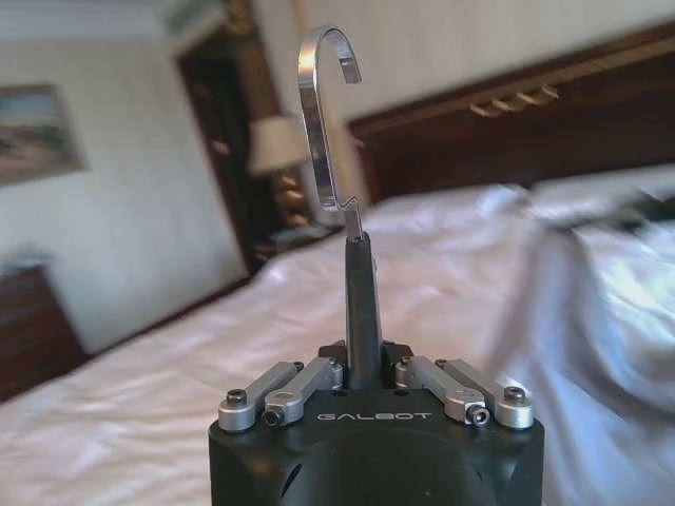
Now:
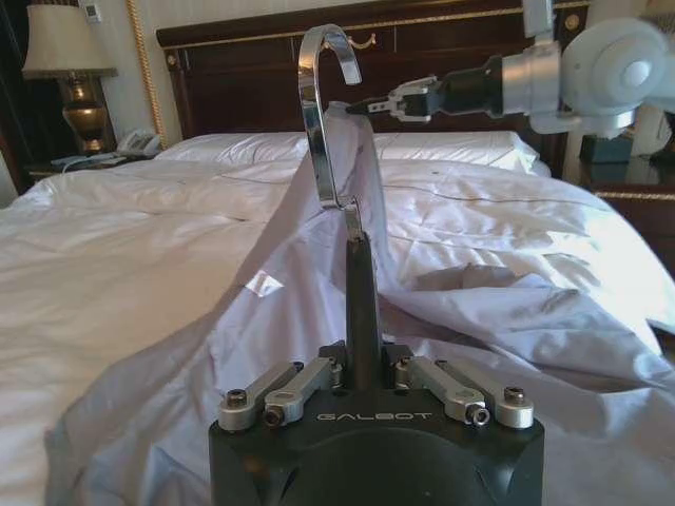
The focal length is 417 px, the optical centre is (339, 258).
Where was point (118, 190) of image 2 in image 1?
[337, 267]
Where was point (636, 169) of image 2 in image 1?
out of view
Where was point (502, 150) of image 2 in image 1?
out of view
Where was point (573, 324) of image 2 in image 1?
out of view
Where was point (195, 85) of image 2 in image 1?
[379, 161]
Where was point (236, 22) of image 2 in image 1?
[414, 103]
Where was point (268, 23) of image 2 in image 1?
[443, 99]
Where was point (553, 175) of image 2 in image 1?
out of view
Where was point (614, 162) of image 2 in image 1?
out of view
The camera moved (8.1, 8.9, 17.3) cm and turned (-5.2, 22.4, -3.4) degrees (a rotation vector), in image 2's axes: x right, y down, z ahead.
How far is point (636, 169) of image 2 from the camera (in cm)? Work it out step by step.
Match in image 1: out of view, so can't triangulate
Estimated depth ≈ 134.6 cm
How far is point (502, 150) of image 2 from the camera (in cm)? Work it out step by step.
Match in image 1: out of view, so can't triangulate
Estimated depth ≈ 139.2 cm
